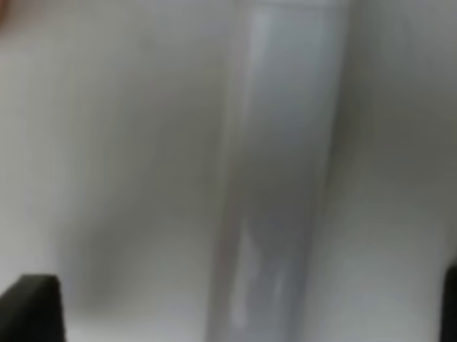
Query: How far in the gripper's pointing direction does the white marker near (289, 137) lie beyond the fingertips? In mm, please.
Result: roughly 12 millimetres
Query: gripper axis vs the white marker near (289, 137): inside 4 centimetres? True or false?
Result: true
